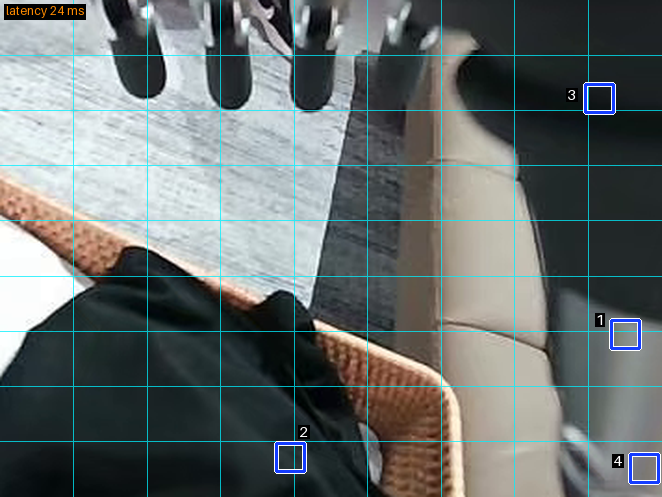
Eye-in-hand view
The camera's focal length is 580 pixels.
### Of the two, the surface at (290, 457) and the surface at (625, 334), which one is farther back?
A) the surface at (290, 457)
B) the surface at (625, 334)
A

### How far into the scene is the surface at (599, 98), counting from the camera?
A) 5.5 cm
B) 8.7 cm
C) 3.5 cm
A

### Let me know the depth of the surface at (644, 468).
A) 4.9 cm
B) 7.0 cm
B

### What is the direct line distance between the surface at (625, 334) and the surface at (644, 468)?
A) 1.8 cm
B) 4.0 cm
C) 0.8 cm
A

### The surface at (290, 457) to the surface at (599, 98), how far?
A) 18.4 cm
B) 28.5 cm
A

